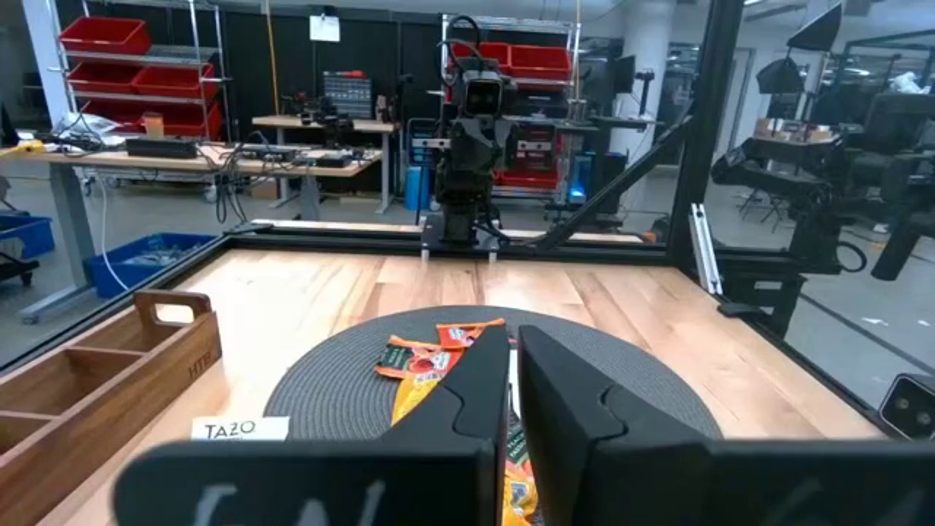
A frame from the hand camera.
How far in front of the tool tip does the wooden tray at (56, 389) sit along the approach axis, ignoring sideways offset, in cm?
Around 20.1 cm.
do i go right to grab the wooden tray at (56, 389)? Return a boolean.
False
